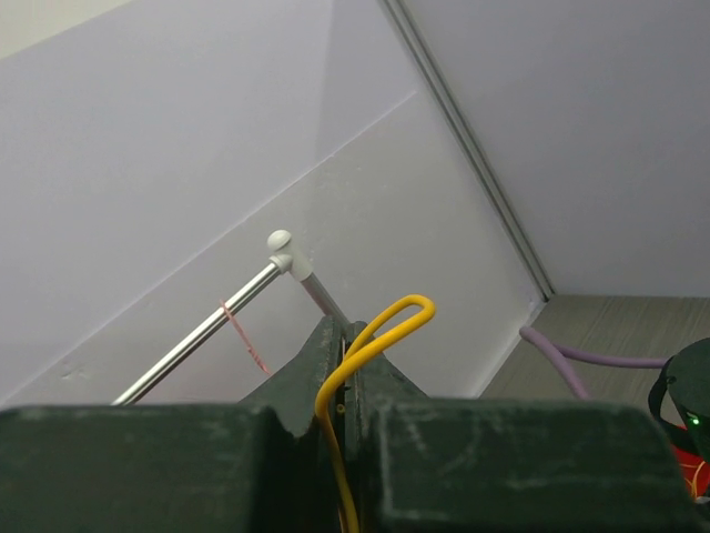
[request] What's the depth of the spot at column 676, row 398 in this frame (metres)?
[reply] 0.236
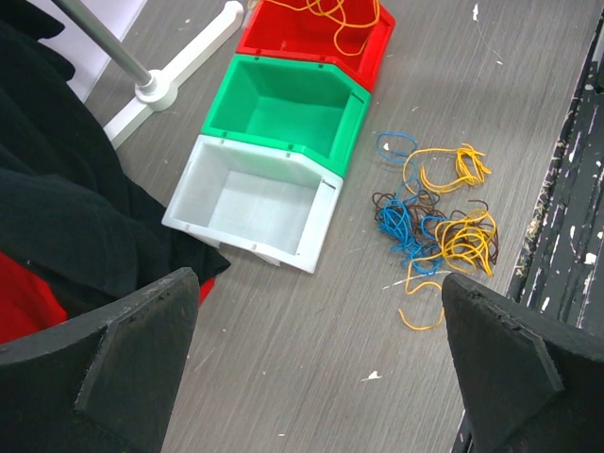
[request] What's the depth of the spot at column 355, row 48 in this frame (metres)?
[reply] 0.579
